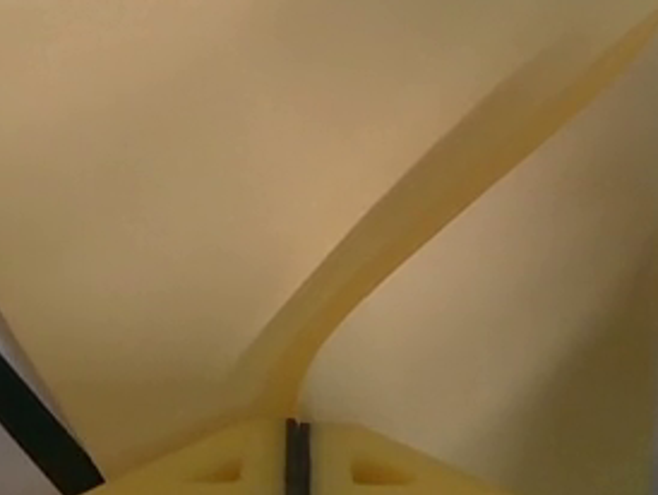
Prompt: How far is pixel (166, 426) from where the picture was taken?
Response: about 9.5 cm

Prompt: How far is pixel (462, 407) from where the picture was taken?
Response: about 11.2 cm

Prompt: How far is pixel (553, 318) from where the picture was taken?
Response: about 12.1 cm

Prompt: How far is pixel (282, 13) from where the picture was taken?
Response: about 10.6 cm

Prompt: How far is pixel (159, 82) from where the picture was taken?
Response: about 9.8 cm

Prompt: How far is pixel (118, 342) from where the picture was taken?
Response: about 9.3 cm

